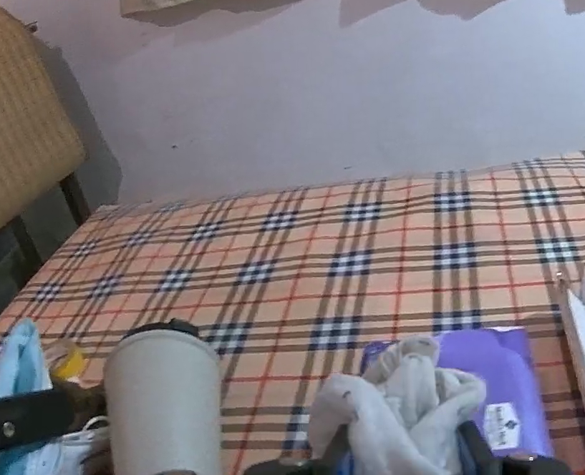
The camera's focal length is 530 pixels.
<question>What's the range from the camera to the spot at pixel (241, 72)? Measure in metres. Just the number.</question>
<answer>1.143</answer>
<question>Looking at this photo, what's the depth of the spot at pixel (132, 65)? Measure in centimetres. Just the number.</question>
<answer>120.8</answer>
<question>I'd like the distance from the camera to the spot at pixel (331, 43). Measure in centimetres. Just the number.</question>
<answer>105.2</answer>
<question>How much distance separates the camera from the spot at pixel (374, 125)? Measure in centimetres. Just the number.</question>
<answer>111.8</answer>
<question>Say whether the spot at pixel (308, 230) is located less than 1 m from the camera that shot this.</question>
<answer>yep</answer>
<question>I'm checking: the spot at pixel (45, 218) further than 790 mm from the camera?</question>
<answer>yep</answer>
